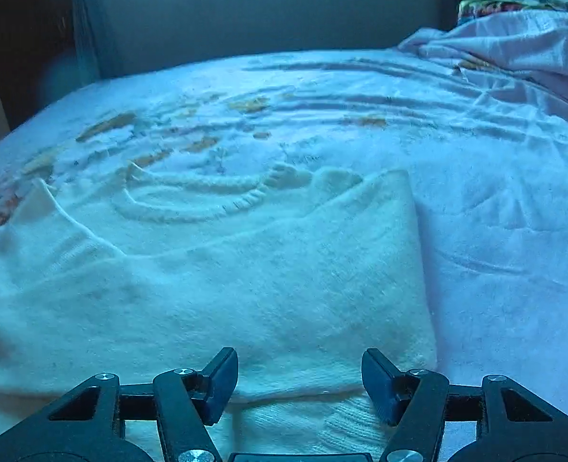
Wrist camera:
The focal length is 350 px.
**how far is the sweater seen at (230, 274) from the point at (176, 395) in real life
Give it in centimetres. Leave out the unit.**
14.2

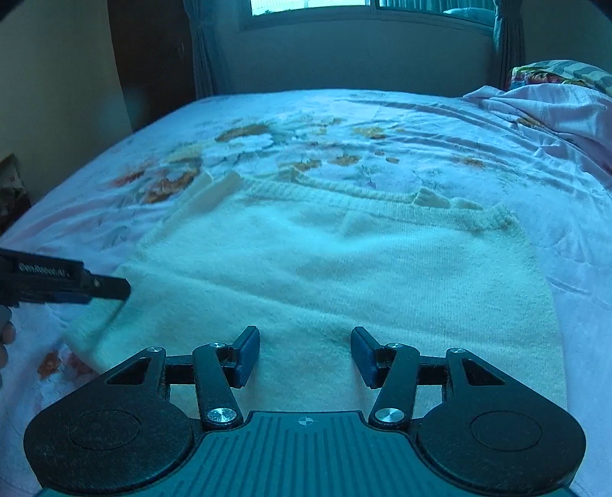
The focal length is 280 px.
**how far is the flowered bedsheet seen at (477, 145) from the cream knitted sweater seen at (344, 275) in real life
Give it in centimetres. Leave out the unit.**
42.5

